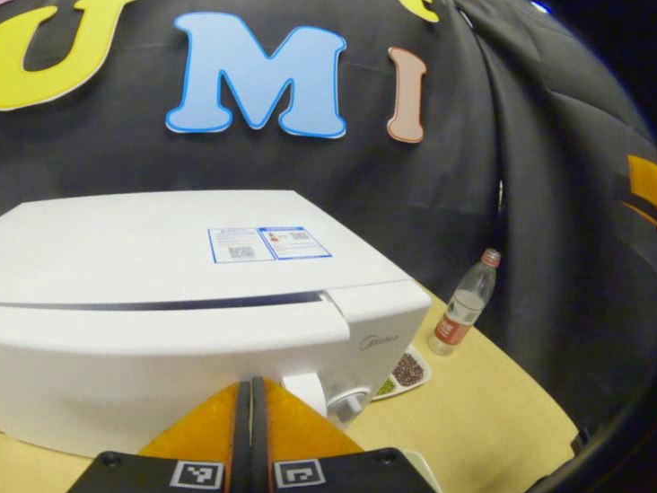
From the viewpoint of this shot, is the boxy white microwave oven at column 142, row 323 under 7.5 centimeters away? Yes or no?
No.
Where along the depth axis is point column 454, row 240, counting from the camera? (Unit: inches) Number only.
36.5
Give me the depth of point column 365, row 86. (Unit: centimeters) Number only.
58.2
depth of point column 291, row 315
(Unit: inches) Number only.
5.9
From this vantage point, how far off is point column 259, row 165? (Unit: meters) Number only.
0.530
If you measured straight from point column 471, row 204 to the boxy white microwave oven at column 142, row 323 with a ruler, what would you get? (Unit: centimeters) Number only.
100.4
